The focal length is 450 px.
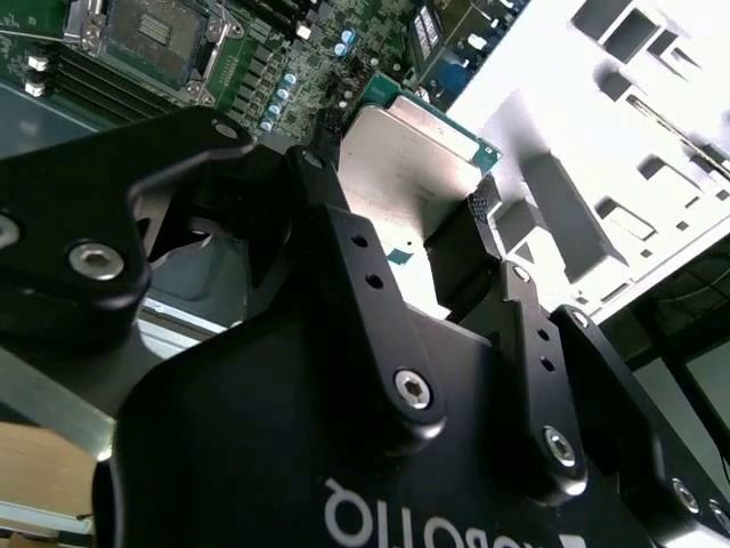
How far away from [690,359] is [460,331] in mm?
1635

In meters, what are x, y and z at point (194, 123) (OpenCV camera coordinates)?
(-0.038, -0.034, 0.103)

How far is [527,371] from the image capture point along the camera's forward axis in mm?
88

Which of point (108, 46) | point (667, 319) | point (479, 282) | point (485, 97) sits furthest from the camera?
point (667, 319)

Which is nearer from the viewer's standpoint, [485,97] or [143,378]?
[143,378]

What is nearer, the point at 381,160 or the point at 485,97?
the point at 381,160

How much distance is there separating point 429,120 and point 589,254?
190 millimetres

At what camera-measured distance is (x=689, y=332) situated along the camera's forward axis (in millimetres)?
1440

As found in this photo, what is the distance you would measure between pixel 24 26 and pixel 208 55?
0.12 metres

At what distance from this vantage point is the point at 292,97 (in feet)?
1.10

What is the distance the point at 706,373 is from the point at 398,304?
163.5 centimetres

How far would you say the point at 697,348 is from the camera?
4.457 ft

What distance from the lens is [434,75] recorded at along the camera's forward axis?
0.22m

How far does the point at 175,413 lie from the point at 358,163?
4.13 inches

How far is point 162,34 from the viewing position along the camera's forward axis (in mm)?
307

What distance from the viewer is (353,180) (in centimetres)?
14.8

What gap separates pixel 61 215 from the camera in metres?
0.07

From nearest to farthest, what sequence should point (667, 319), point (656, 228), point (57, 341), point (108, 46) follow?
point (57, 341), point (108, 46), point (656, 228), point (667, 319)

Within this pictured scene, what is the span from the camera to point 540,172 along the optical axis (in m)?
0.37

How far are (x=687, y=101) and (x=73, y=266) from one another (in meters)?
0.42

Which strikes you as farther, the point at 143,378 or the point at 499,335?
the point at 499,335

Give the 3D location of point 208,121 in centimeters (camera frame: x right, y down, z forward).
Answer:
(-3.7, -3.6, 10.7)

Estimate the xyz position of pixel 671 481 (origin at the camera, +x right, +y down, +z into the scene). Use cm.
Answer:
(6.2, 4.2, 9.0)
